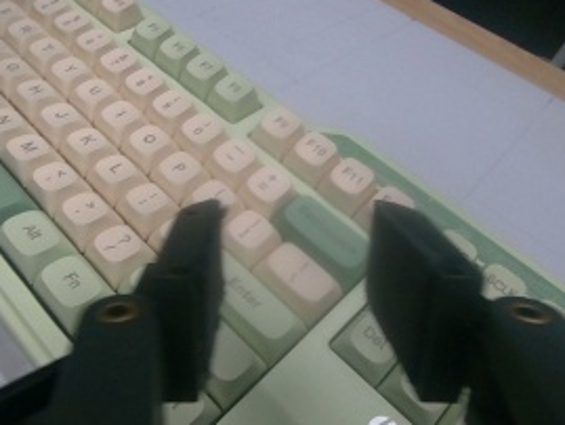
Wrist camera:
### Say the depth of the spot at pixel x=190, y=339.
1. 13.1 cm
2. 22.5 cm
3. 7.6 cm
3.

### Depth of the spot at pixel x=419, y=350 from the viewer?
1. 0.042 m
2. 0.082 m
2.

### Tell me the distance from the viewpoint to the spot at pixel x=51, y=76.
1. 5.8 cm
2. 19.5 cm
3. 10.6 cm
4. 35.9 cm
2.

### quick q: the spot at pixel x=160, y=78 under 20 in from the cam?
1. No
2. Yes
2.

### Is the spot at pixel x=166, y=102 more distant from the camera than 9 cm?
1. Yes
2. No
1.

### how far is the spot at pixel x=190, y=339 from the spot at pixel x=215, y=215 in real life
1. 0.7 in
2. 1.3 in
2.

